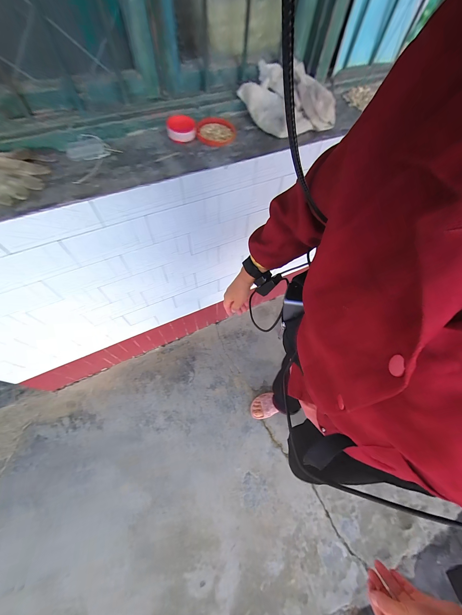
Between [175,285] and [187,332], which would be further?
[187,332]

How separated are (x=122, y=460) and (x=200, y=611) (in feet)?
2.001

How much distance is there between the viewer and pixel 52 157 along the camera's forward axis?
518 mm

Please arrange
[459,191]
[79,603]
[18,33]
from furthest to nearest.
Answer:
[79,603] → [18,33] → [459,191]

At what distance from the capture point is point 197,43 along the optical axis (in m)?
0.587

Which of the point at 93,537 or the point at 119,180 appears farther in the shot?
the point at 93,537

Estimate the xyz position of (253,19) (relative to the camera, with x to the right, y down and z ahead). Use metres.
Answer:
(0.054, -0.695, 0.576)

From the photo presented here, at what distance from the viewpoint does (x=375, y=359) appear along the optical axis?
198 mm

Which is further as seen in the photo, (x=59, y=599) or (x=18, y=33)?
(x=59, y=599)

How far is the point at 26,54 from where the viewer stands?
0.558 metres

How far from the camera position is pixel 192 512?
39.41 inches

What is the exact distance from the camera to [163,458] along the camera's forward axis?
42.64 inches

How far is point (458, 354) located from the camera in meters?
0.153

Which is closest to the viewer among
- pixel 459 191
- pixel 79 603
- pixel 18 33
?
pixel 459 191

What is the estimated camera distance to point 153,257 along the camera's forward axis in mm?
714

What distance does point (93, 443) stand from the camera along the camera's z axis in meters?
1.092

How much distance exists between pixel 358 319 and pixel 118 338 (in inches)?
38.96

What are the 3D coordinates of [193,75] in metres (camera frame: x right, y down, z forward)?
(-0.091, -0.562, 0.578)

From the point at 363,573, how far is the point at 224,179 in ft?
5.156

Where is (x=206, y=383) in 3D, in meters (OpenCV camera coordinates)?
(-0.126, 0.391, 1.230)

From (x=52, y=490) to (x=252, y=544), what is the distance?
866 mm

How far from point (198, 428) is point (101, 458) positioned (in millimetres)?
439

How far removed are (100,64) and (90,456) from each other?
1.363m
